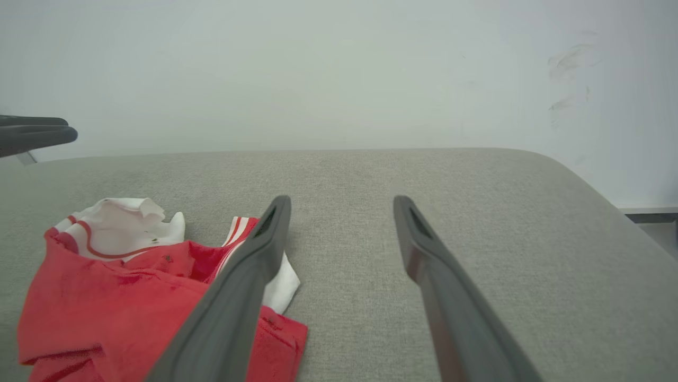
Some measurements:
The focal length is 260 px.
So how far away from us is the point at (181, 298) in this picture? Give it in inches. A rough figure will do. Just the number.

6

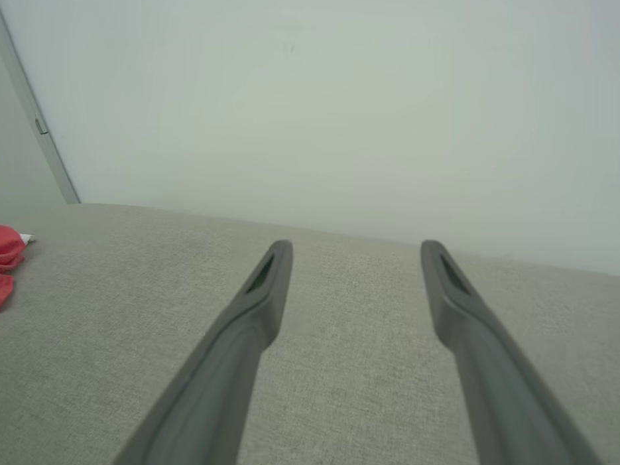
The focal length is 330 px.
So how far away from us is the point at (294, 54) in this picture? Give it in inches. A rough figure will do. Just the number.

21

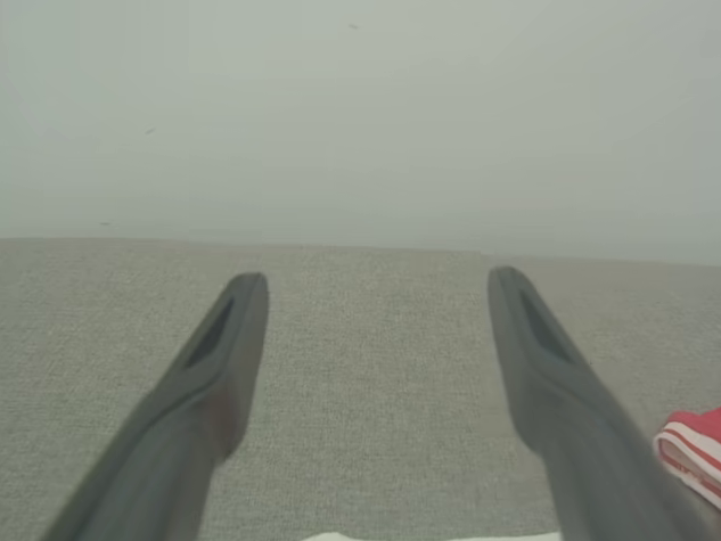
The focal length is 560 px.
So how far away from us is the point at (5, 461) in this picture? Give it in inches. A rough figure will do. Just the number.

11

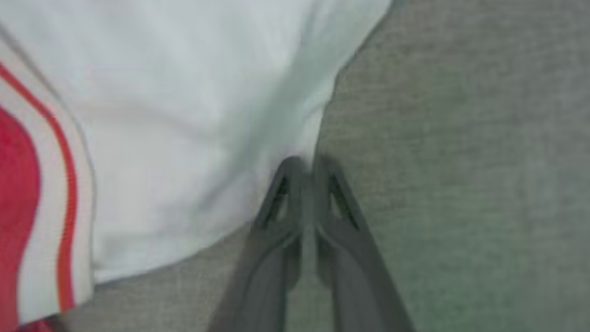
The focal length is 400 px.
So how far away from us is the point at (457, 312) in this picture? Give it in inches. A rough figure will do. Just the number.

4

